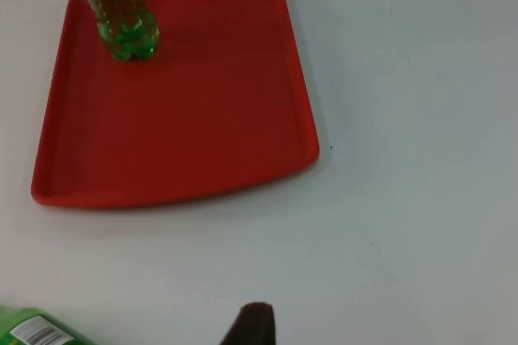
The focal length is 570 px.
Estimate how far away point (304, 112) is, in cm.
54.8
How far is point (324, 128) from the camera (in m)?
0.54
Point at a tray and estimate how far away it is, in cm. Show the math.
Pixel: (187, 122)
Opposite edges: (46, 103), (297, 55)
Span in pixels = √((297 − 46)² + (103 − 55)²) = 256 px
Real span ≈ 25.7 cm
Distance = focal length × real span ÷ span in pixels = 570 × 25.7 ÷ 256 = 57.2 cm
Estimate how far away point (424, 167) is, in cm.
50.5
